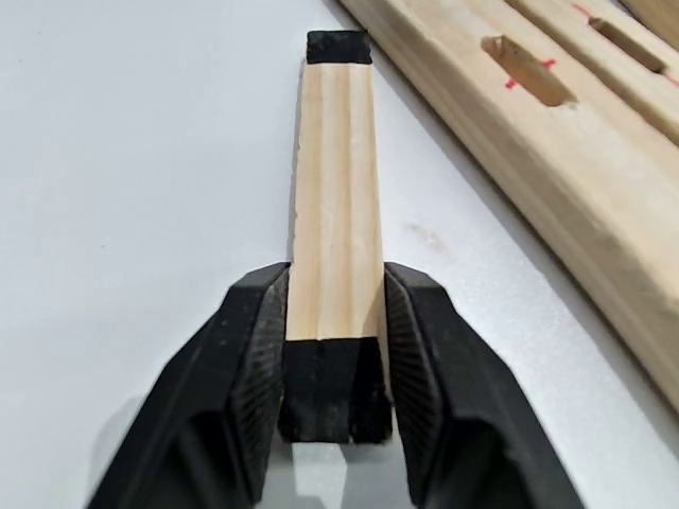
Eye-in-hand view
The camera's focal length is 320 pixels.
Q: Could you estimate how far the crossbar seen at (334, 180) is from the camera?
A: Along the camera's viewing axis, the crossbar seen at (334, 180) is 11 cm out.
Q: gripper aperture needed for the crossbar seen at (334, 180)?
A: The true width of the crossbar seen at (334, 180) is 3 cm.
